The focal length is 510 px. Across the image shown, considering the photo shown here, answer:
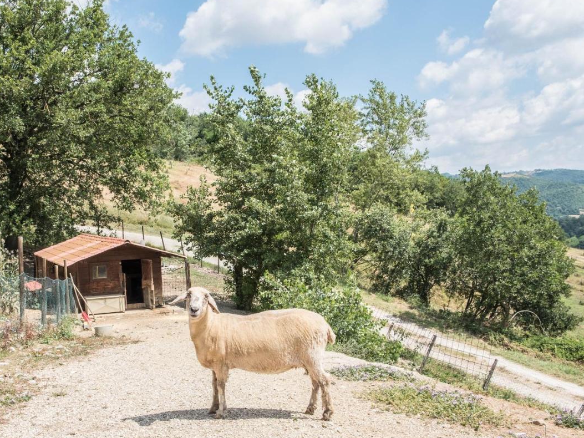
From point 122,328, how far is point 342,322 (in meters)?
7.51

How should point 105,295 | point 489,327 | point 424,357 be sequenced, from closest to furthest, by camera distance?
point 424,357 → point 105,295 → point 489,327

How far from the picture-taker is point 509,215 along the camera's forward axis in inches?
1099

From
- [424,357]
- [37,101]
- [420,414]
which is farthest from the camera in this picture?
[37,101]

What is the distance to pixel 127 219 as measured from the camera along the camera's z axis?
4628 cm

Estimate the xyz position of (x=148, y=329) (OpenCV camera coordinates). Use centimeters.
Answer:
(-488, 377, 1714)

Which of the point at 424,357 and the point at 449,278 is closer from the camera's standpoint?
the point at 424,357

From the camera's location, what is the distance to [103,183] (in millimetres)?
24784

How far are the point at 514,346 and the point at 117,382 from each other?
21424 millimetres

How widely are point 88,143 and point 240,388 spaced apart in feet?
57.3

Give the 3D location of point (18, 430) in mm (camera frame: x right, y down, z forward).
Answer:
(-4335, 3354, 7911)

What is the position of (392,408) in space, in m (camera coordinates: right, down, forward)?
(1.85, 3.50, 9.41)

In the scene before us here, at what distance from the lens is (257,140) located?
22350 mm

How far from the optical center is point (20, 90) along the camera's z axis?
804 inches

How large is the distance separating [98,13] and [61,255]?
1293cm

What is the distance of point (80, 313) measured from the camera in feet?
60.4

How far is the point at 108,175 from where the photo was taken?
25.1m

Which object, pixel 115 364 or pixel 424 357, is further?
pixel 424 357

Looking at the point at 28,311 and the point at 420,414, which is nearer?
the point at 420,414

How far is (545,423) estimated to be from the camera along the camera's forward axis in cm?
1005

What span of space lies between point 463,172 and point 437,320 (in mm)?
8851

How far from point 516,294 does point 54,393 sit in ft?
78.5

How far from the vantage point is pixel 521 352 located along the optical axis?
25.2 meters
